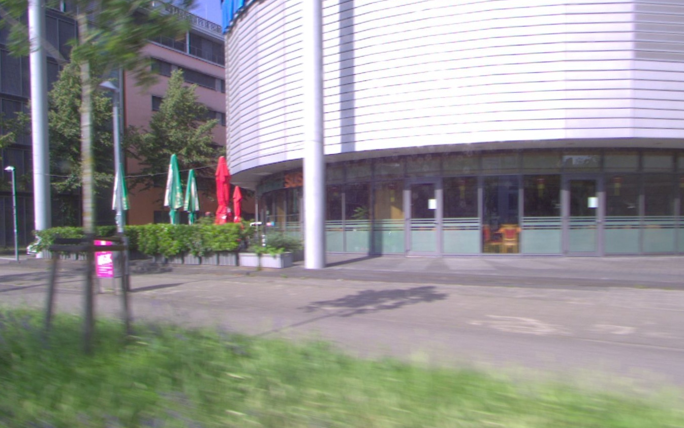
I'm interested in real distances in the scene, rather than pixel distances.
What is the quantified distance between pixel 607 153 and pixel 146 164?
4212 cm

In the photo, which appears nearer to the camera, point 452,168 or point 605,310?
point 605,310

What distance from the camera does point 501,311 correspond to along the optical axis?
7.77 metres

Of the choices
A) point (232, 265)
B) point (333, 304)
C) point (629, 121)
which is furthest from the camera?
point (232, 265)

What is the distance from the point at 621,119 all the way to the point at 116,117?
1302 centimetres

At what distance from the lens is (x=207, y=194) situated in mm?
46115

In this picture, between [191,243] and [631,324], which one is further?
[191,243]

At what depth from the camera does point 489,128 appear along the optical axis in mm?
14130

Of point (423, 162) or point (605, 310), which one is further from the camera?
point (423, 162)

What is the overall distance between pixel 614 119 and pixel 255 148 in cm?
1257

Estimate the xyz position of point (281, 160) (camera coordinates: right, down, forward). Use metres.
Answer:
(-2.17, -1.85, 18.29)

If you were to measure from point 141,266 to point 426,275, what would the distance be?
35.7 feet

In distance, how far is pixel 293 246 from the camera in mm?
16959

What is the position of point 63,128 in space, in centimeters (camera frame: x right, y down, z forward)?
(-1916, -563, 3611)

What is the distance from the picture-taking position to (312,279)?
1326 centimetres

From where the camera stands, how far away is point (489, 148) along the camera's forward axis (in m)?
15.3

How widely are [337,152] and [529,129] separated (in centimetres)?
600

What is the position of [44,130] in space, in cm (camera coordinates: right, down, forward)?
(-1357, -366, 2401)

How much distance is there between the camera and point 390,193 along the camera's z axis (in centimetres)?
1760

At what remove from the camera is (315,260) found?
47.5 feet

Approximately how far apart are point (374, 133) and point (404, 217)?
9.59 feet

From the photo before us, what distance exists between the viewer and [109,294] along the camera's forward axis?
11.3m

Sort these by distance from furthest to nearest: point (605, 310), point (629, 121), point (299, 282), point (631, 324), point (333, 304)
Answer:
point (629, 121) → point (299, 282) → point (333, 304) → point (605, 310) → point (631, 324)
